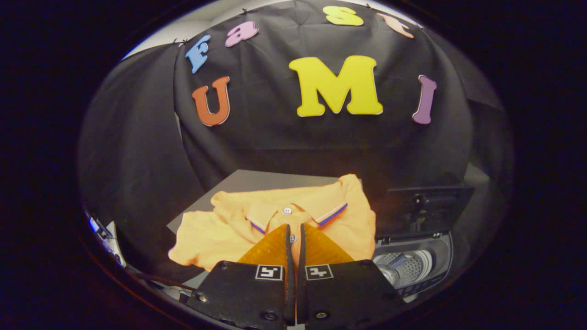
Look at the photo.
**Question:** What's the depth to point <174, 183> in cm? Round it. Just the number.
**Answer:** 73

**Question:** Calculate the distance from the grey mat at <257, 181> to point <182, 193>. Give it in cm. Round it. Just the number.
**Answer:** 86

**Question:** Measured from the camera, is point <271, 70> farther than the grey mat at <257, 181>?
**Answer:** yes

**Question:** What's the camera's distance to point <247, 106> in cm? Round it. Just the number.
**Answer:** 61

